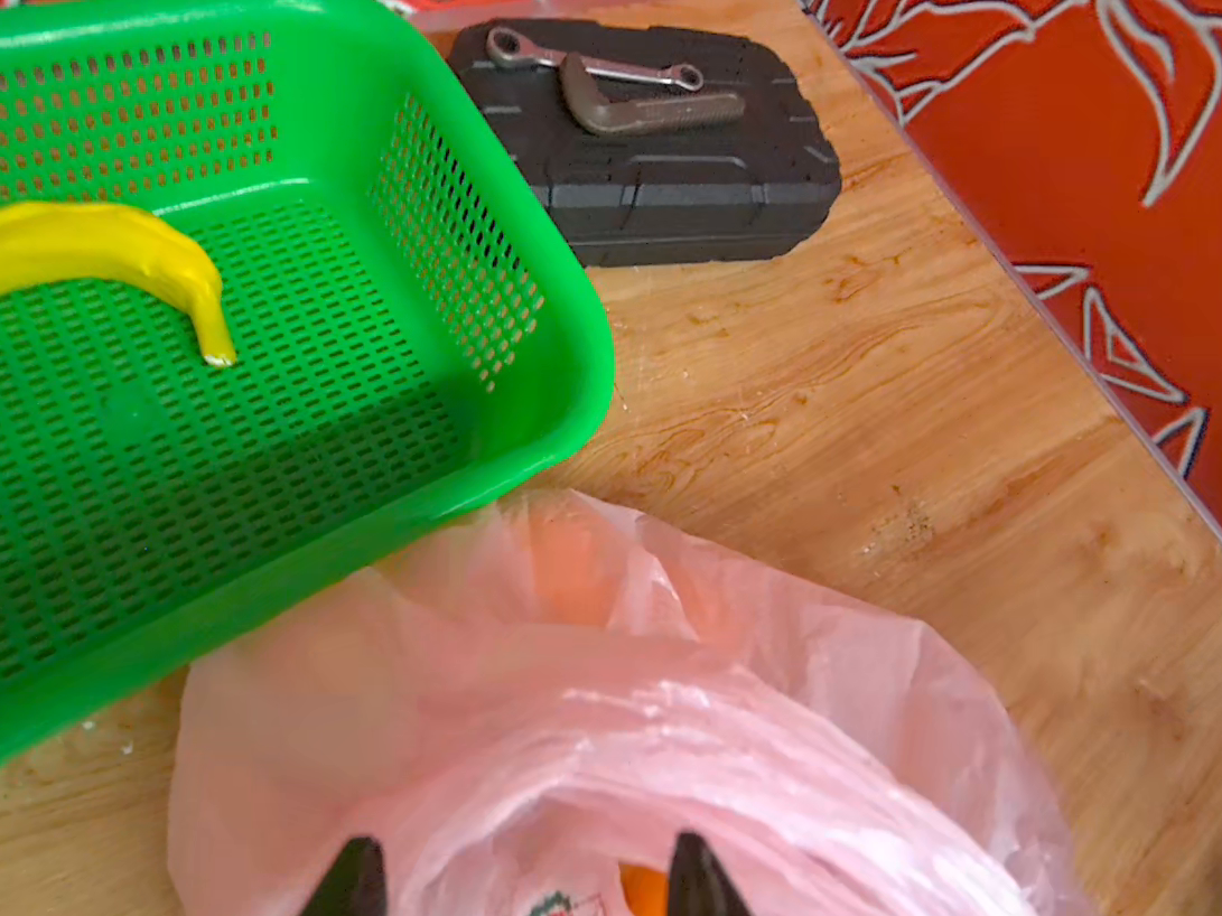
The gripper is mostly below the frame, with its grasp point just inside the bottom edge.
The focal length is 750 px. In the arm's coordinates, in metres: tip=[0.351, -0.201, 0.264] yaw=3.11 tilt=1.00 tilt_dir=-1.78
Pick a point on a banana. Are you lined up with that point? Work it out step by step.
Banana: pixel (12, 249)
Spot straight below the gripper: (346, 895)
Error right in the picture ≈ -0.175 m
Error up in the picture ≈ 0.238 m
Picture right, in the arm's axes = (cos(yaw), sin(yaw)) = (cos(3.11), sin(3.11)) = (-1.000, 0.032)
Picture up, in the arm's axes = (-sin(yaw), cos(yaw)) = (-0.032, -1.000)
Move = error right × picture right + error up × picture up = -0.175 × (-1.000, 0.032) + 0.238 × (-0.032, -1.000) = (0.167, -0.244) m
New position = tip + move = (0.351, -0.201) + (0.167, -0.244) = (0.518, -0.445) m
Length of the move = √(0.167² + (-0.244)²) = 0.296 m
Lined up (within 0.02 m)? 0.296 ≥ 0.02, so no
